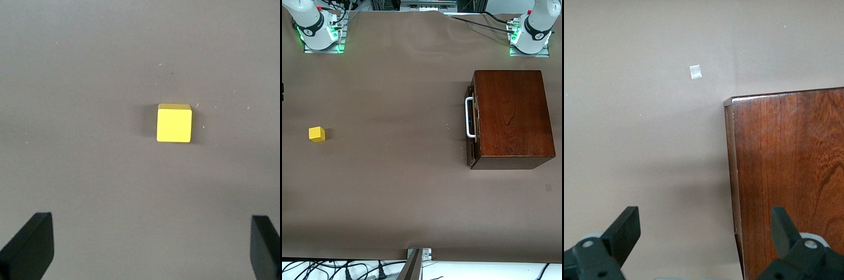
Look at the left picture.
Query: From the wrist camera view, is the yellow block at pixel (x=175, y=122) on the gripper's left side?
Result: No
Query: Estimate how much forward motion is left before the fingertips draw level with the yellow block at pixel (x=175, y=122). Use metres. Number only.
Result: 0.330
